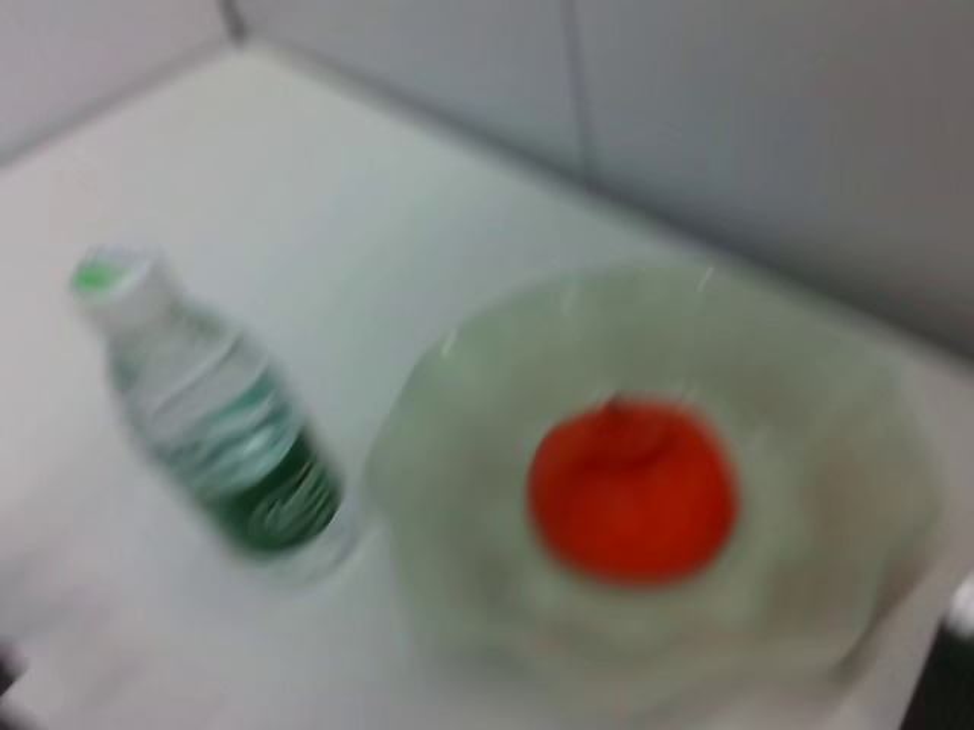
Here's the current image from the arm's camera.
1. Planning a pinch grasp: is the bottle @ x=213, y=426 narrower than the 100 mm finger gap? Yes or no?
yes
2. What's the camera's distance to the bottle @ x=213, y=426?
339 mm
